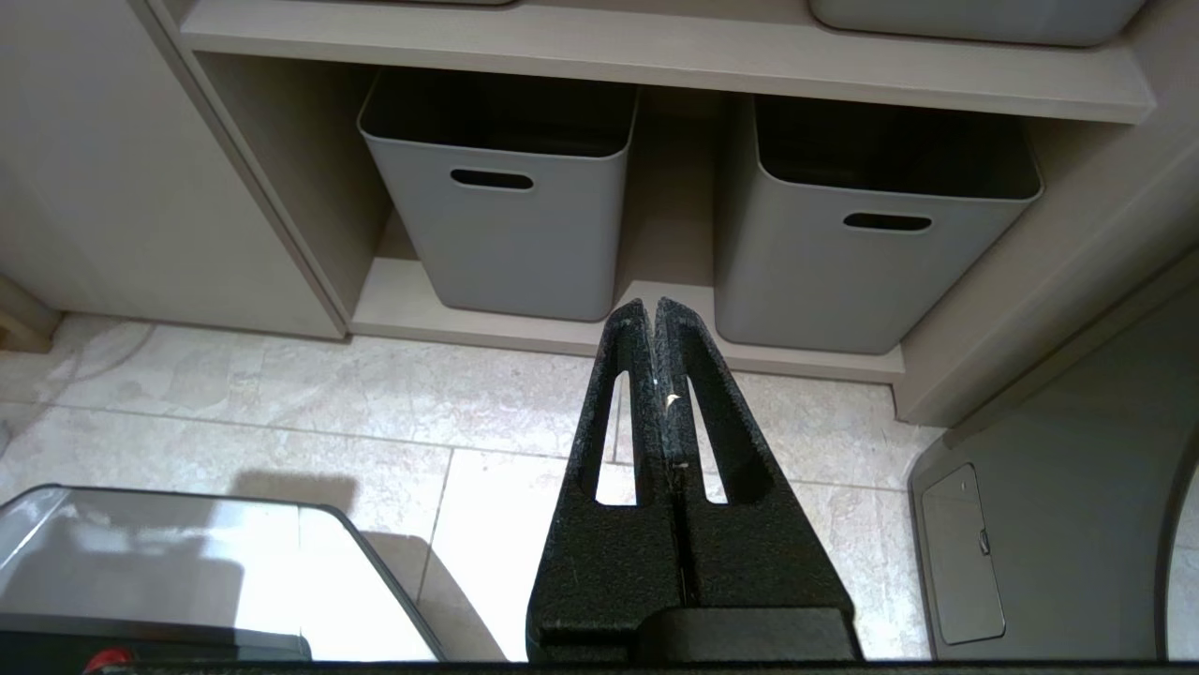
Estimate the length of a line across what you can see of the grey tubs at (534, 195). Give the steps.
True span ≈ 23.6 cm
Edge pixels: (385, 182), (622, 204)
Apparent span = √((622 - 385)² + (204 - 182)²) = 238 px
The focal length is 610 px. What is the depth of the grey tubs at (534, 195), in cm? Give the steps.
Distance from the camera = focal length · true span / apparent span = 610 · 23.6 / 238 = 60.5 cm
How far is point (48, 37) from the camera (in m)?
0.444
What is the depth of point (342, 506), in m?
0.716
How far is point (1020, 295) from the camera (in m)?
0.569
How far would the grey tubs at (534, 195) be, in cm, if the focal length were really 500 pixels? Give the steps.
Distance from the camera = focal length · true span / apparent span = 500 · 23.6 / 238 = 49.6 cm
